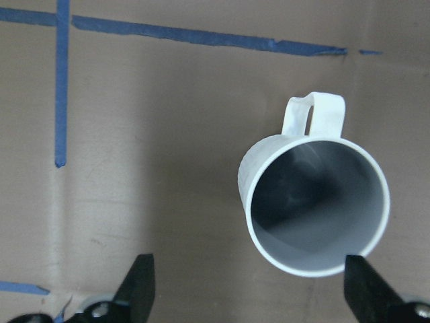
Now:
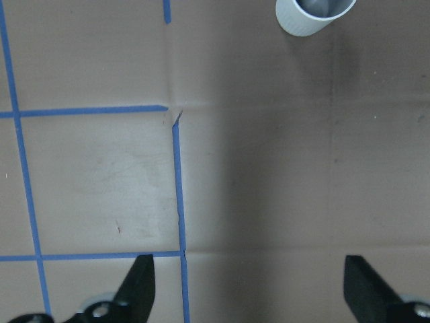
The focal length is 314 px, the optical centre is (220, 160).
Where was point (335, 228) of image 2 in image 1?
out of view
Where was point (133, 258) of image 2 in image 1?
out of view
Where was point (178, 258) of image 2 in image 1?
out of view
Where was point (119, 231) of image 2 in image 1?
out of view
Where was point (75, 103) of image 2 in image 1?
out of view
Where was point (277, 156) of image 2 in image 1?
out of view
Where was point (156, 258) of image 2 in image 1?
out of view
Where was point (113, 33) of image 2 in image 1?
out of view
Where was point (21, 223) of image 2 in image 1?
out of view
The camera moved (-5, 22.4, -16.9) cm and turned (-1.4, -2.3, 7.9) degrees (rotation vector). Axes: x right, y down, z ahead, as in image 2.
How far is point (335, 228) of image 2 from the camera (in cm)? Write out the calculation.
Same point in image 1: out of view, so can't triangulate
Depth ~ 50.6 cm
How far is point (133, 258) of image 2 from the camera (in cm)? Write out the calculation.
Same point in image 1: out of view, so can't triangulate
Depth ~ 51.5 cm
